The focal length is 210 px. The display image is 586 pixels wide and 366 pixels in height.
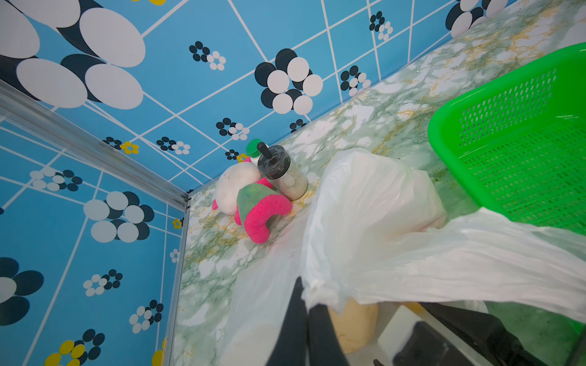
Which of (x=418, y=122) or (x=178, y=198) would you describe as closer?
(x=418, y=122)

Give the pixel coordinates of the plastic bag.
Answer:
[374, 206]

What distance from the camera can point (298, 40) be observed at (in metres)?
0.46

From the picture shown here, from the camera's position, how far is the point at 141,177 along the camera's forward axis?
55.2 cm

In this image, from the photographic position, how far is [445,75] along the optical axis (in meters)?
0.47

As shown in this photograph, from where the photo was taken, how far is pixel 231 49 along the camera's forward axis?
44.0cm

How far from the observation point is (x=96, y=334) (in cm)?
36.9

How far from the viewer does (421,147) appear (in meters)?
0.40

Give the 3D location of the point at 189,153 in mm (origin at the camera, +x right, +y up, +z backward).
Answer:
(-328, 44, -576)

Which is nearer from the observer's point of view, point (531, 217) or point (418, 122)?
point (531, 217)

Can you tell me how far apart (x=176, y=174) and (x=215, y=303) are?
0.37 metres

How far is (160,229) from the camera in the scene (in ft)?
1.87

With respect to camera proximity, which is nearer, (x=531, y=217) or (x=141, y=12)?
(x=531, y=217)

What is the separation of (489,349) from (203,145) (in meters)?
0.62

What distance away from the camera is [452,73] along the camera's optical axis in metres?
0.46

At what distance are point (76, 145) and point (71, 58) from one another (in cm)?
17.4

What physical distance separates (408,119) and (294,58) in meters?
0.29

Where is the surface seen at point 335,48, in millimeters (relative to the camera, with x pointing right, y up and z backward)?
(71, 274, -495)
